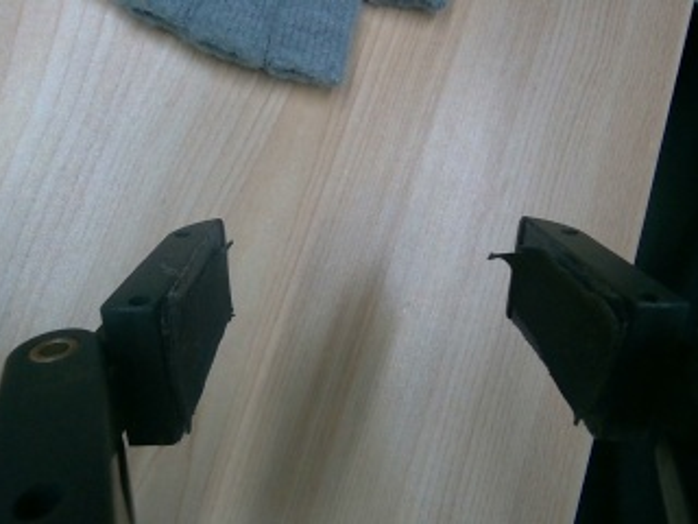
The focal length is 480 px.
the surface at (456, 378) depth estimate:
0.150 metres.
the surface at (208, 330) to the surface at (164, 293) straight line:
0.019 metres.
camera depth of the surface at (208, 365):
0.091 metres.
